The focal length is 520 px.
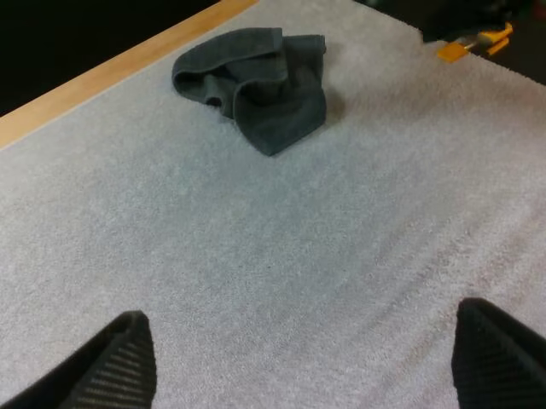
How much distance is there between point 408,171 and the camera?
55.0 centimetres

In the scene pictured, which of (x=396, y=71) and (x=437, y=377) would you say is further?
(x=396, y=71)

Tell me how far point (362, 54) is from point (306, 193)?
0.253 metres

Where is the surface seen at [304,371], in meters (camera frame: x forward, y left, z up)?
(0.418, -0.016, -0.127)

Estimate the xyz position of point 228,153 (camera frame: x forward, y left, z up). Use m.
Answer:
(0.578, 0.063, 0.067)

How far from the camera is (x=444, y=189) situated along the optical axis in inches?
20.95

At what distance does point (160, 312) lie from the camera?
45.6 cm

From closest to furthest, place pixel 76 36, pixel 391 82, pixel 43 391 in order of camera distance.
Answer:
pixel 43 391 → pixel 391 82 → pixel 76 36

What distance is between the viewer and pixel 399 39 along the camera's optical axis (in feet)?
2.305

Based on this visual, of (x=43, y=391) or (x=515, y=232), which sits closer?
(x=43, y=391)

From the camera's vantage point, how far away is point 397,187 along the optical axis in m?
0.537

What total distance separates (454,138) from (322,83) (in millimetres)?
176

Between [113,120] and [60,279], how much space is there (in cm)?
22.0

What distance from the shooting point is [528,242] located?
0.487 metres

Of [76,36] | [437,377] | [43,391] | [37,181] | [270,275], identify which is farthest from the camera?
[76,36]

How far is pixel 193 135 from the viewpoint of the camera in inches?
23.52

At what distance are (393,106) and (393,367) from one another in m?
0.324

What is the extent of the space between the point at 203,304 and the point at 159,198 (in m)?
0.138

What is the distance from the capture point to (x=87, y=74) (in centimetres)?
67.6

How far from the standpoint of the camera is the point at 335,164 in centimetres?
56.1

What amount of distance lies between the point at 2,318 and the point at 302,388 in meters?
0.269

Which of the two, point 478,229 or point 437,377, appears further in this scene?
point 478,229

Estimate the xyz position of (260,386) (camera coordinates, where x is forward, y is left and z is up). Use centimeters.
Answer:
(41.1, 1.9, -13.6)
